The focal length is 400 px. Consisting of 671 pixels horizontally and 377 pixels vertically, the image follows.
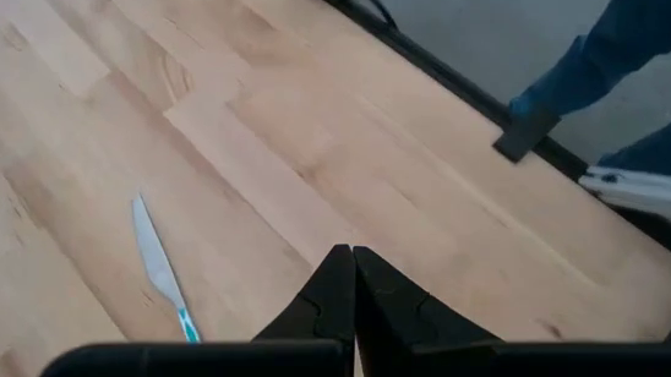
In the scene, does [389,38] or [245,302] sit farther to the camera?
[389,38]

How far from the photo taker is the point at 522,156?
0.331m

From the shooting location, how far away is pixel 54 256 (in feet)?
1.023

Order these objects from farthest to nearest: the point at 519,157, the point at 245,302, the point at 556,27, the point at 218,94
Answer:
the point at 556,27, the point at 218,94, the point at 519,157, the point at 245,302

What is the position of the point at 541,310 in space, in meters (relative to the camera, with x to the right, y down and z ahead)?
(0.149, 0.088, 0.290)

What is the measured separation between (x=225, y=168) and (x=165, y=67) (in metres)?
0.128

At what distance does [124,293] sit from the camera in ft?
0.984

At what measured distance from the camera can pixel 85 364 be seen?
0.107ft

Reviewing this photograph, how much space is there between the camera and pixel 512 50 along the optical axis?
124.7cm

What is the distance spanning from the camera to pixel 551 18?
128.5 centimetres

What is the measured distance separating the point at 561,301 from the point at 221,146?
29.5 centimetres

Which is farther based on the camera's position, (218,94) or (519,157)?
(218,94)

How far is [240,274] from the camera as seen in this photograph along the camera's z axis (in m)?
0.304

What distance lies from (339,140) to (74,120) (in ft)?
0.818

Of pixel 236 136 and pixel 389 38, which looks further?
pixel 389 38

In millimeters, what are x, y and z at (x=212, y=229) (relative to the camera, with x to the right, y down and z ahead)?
(-100, 33, 317)

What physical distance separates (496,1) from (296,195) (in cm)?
130.2

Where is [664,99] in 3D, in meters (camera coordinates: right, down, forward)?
(0.289, -0.078, 0.363)

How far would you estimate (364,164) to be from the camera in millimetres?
336

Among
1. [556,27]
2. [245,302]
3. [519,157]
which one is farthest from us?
[556,27]

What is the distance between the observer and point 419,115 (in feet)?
1.157

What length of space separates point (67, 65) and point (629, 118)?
526 millimetres

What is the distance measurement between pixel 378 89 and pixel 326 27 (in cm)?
8.8
